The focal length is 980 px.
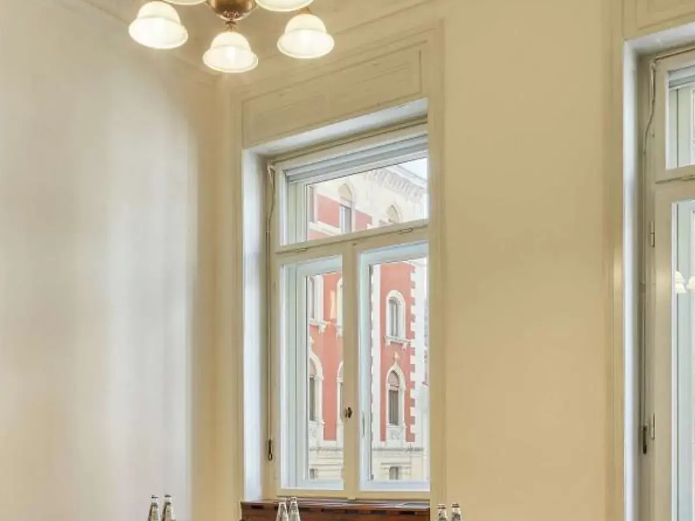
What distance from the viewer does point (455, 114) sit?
6052 millimetres

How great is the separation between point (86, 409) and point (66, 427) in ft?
0.62

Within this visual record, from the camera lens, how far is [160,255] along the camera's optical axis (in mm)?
6669

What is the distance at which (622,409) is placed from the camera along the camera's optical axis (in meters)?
5.15

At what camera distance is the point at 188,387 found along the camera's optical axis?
6.77 m

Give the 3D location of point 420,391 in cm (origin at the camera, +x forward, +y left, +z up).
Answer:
(656, -49, -89)

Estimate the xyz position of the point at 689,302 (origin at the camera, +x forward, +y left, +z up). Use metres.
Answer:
(5.33, -1.84, -0.24)

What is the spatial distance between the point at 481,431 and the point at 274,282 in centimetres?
219

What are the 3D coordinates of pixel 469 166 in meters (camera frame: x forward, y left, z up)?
(5.95, -0.72, 0.54)

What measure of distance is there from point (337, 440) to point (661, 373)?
2.43 metres

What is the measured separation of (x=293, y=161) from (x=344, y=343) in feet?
4.64

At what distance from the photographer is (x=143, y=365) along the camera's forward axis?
641 centimetres

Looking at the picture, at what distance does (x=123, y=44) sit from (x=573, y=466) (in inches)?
155

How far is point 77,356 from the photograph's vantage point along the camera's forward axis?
235 inches

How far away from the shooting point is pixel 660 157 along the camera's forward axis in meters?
5.48

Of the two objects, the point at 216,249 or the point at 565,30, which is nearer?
the point at 565,30

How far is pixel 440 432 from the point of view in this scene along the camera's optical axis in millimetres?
5845

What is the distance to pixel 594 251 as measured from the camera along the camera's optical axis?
536 centimetres

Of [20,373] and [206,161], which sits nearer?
[20,373]

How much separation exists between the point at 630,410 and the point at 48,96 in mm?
3869
